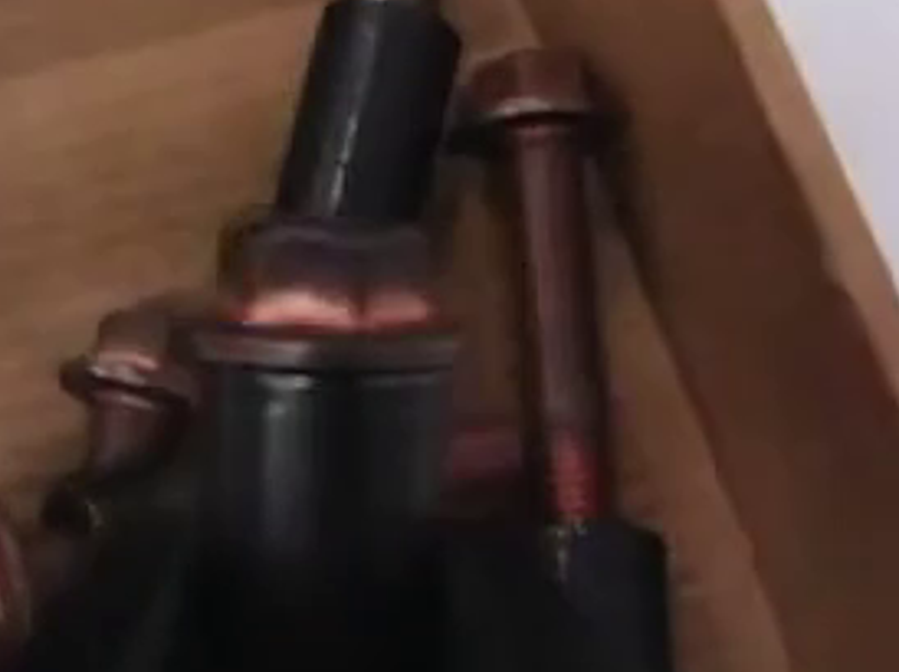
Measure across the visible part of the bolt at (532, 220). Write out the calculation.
Real span: about 5.2 cm
Endpoints: (530, 50), (537, 473)
Apparent span = sqrt((537 - 530)^2 + (473 - 50)^2) = 423 px
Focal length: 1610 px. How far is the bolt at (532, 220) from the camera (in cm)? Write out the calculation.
Distance from the camera = focal length * real span / apparent span = 1610 * 5.2 / 423 = 19.8 cm
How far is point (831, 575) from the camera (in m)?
0.182
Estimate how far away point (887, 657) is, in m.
0.175
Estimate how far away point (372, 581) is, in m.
0.110
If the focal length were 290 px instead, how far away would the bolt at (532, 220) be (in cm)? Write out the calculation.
Distance from the camera = focal length * real span / apparent span = 290 * 5.2 / 423 = 3.6 cm
